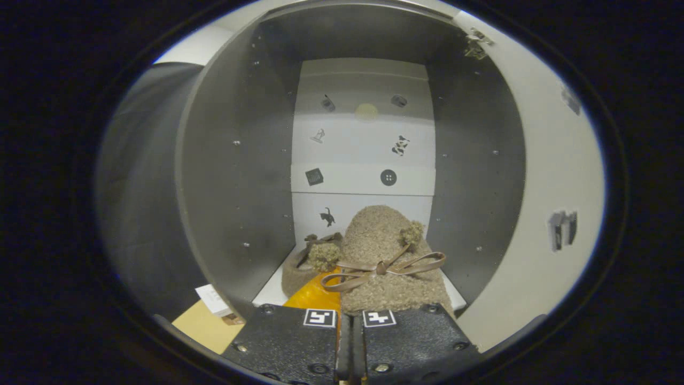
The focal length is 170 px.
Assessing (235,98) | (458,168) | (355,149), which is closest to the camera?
(235,98)

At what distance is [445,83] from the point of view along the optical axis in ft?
0.825

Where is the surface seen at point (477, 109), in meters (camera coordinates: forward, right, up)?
(0.180, 0.212, 0.159)

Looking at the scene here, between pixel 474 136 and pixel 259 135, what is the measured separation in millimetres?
352

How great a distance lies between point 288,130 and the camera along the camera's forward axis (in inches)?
13.40

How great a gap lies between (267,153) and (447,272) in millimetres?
424

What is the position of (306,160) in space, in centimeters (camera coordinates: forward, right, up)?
(37.5, -9.0, 8.7)

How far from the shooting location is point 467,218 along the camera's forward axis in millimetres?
235

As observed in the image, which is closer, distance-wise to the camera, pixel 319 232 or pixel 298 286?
pixel 298 286

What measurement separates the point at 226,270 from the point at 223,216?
3.17 inches

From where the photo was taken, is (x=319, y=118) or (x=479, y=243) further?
(x=319, y=118)

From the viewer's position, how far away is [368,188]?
0.378 metres

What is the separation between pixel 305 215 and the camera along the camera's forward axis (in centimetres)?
39.3

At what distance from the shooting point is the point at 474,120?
19.8cm

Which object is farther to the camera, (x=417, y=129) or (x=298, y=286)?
(x=417, y=129)

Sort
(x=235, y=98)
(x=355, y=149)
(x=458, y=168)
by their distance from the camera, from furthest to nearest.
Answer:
(x=355, y=149) > (x=458, y=168) > (x=235, y=98)

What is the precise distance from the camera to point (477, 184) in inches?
8.29

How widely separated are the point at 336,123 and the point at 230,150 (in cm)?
25.4

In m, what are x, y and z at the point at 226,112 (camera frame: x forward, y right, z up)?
(0.148, -0.151, 0.118)

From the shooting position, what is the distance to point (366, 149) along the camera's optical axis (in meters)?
0.367

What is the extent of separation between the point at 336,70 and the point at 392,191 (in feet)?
1.279

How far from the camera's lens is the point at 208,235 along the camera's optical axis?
13.9 cm

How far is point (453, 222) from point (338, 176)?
26.6 centimetres
